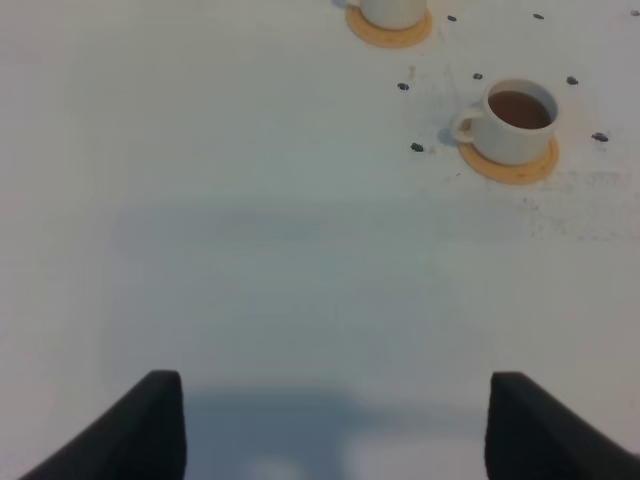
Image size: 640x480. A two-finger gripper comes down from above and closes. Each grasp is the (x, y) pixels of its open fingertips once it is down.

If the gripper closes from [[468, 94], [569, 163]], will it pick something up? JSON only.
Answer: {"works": true}

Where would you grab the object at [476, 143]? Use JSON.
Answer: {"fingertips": [[469, 96], [560, 169]]}

